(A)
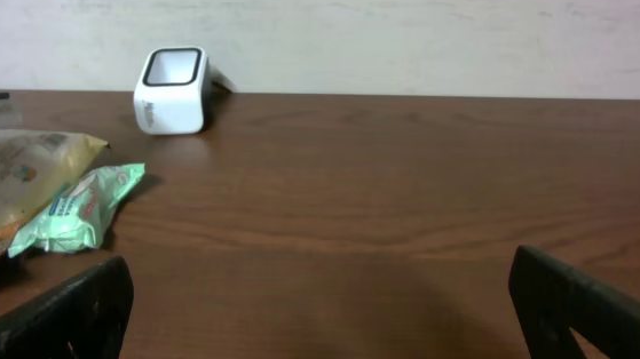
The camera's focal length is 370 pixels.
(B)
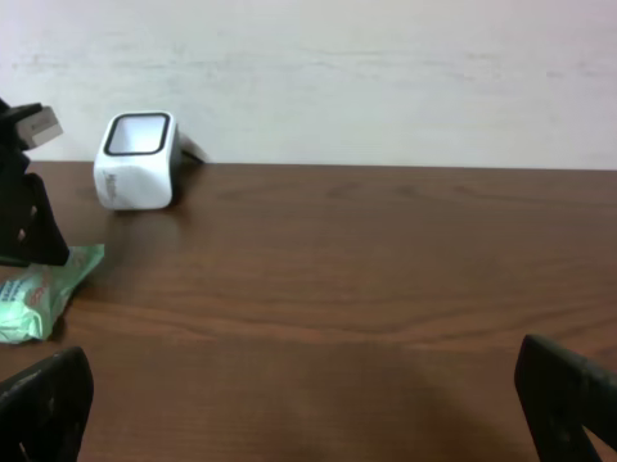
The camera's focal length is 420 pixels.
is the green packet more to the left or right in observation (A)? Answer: left
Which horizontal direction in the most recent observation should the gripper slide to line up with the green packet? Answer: left
